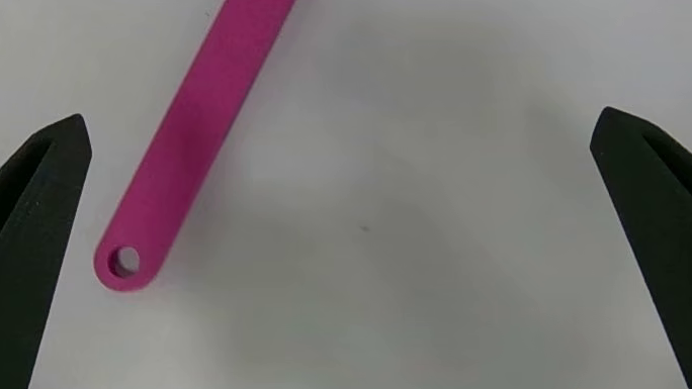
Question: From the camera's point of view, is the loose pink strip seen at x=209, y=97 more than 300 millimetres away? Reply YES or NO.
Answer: NO

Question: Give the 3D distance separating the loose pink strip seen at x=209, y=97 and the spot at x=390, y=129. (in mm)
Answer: Around 54 millimetres, point to point.

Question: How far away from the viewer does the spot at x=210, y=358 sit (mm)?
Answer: Roughly 184 millimetres.

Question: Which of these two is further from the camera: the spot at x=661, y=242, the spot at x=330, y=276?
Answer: Farther: the spot at x=330, y=276

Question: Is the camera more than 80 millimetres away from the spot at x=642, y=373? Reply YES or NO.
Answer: YES

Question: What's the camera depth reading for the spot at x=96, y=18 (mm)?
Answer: The spot at x=96, y=18 sits about 198 millimetres away.

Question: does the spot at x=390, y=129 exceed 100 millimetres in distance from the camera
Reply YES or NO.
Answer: YES

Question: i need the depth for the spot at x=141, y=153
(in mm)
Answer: It's 192 millimetres away.

